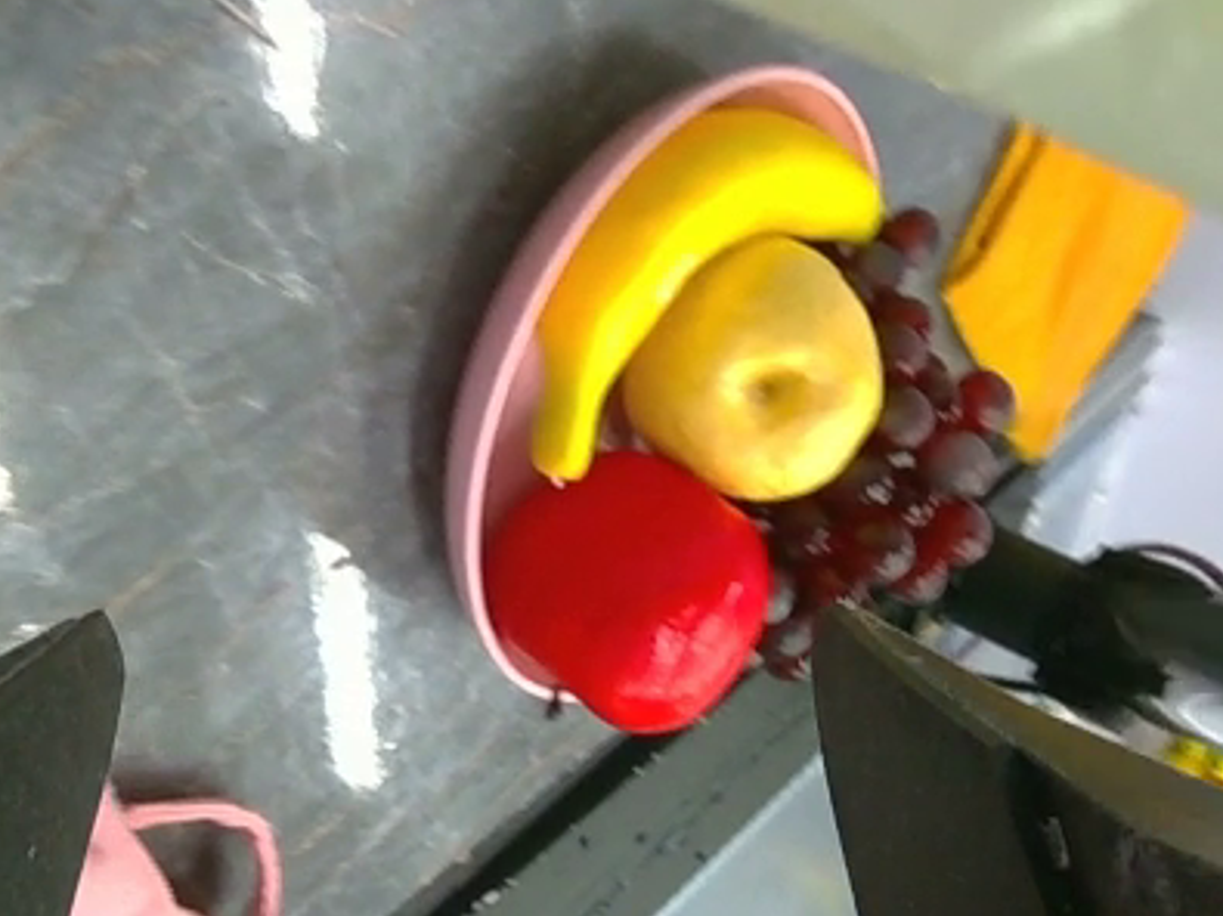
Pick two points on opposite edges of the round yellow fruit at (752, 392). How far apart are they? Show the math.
Real span ≈ 6.7 cm
Endpoints: (696, 470), (840, 273)
Span in the image = √((840 − 696)² + (470 − 273)²) = 244 px
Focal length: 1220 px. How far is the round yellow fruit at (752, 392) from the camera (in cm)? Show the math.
Distance from the camera = focal length × real span / span in the image = 1220 × 6.7 / 244 = 33.5 cm
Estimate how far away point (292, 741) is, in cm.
33.5
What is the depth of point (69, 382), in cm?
23.9
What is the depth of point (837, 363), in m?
0.318
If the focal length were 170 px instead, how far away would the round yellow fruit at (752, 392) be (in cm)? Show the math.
Distance from the camera = focal length × real span / span in the image = 170 × 6.7 / 244 = 4.7 cm
